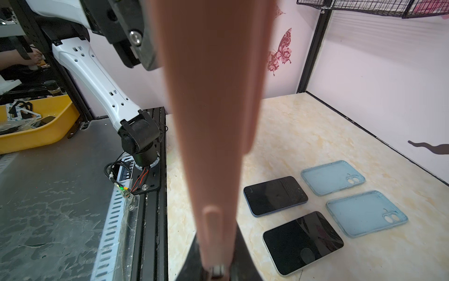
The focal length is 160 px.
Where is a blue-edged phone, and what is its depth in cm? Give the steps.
Position in the image: (270, 196)
Edges: (247, 202), (302, 188)
Size in pixels = √((302 - 247)² + (202 - 188)²) = 57 px
Physical size ≈ 14.6 cm
Distance = focal length × physical size / size in pixels = 160 × 14.6 / 57 = 41.0 cm
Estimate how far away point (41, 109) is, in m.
0.652
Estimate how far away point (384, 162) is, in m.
0.466
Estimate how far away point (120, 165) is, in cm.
46.8
